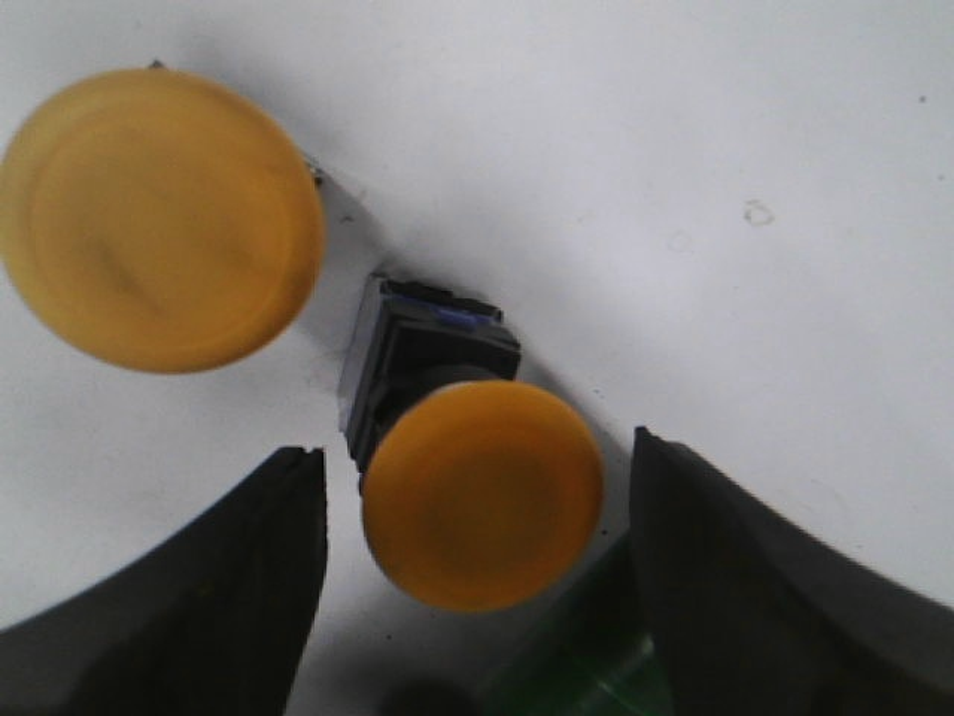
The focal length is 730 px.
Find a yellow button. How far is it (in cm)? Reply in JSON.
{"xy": [164, 224], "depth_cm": 8.9}
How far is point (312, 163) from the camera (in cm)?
16.2
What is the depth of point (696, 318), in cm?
19.9
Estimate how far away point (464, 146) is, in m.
0.170
